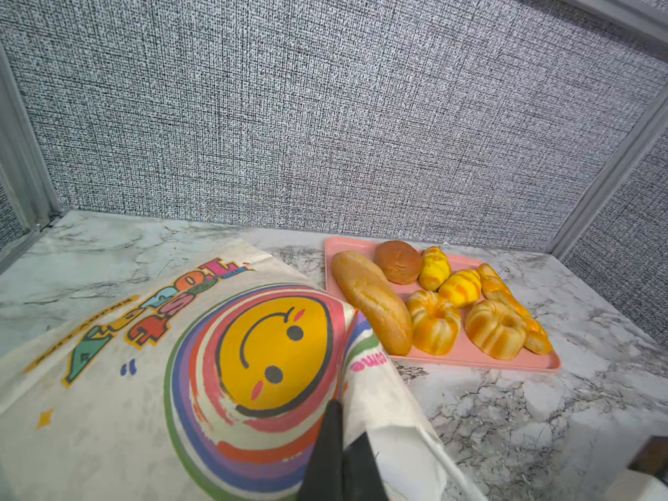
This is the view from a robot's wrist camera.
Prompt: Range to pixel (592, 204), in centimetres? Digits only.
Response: 72.3

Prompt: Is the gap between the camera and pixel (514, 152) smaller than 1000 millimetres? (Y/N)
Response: Y

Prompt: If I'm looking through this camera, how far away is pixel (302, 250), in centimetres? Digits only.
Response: 54.2

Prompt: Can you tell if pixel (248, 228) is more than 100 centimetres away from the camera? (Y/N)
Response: N

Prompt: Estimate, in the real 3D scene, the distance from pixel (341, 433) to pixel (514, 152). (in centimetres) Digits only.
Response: 73.6

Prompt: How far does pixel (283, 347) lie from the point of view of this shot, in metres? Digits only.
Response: 0.117

